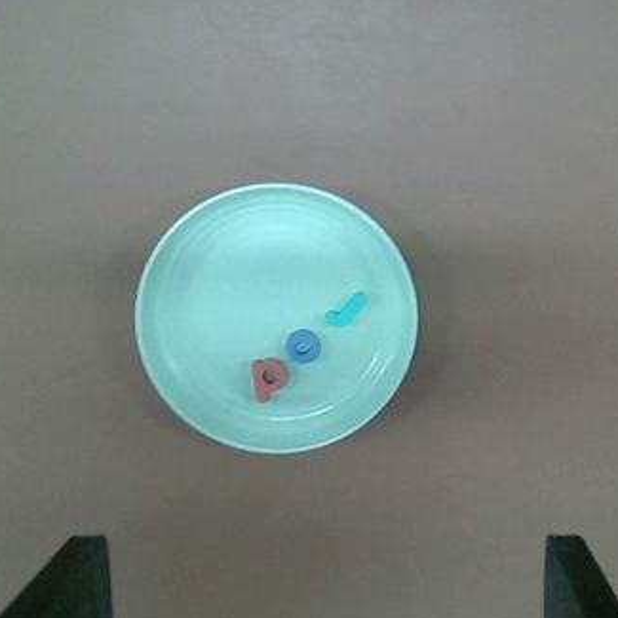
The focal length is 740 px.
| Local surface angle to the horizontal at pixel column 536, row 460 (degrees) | 0 degrees |
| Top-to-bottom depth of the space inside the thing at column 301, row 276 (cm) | 2.0 centimetres |
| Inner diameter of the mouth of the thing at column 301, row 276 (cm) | 18.5 centimetres |
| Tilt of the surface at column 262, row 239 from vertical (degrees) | 86 degrees |
